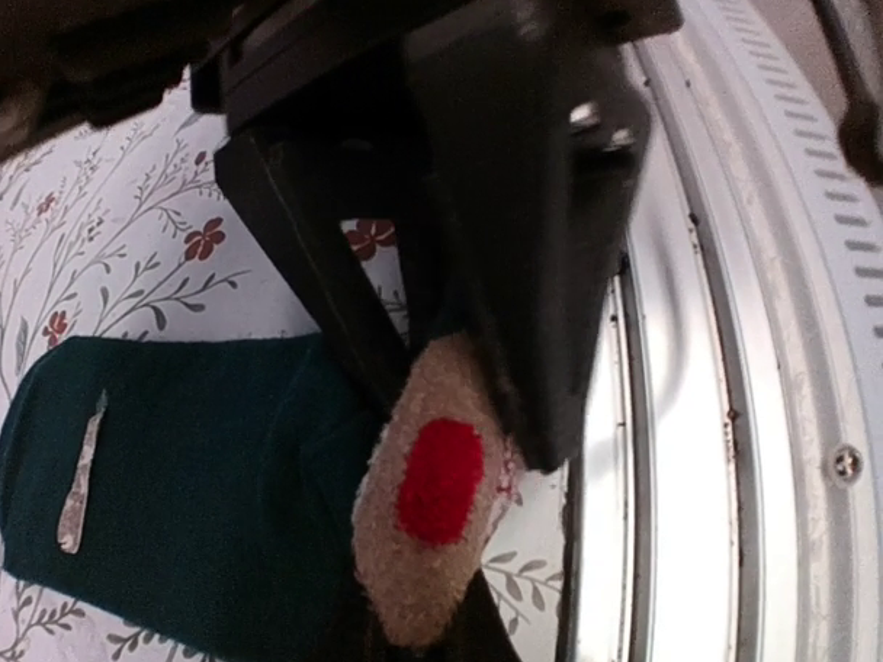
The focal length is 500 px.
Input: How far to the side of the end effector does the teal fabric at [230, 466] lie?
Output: 49 millimetres left
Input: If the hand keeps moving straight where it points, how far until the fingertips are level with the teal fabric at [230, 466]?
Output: around 28 millimetres
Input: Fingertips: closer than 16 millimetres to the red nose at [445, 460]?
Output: no
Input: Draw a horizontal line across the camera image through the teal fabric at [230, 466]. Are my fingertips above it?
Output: no
